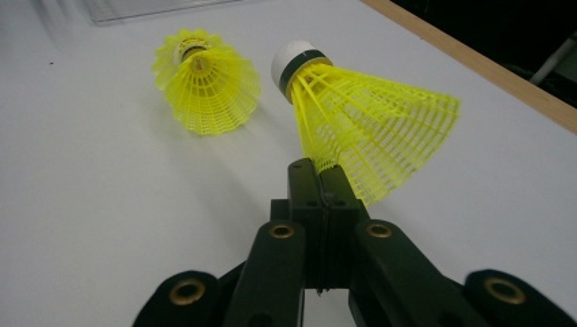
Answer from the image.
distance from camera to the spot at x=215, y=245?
17.3cm

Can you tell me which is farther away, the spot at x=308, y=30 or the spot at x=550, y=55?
the spot at x=550, y=55

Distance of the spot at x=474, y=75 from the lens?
33.3cm

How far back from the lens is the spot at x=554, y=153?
26.7cm

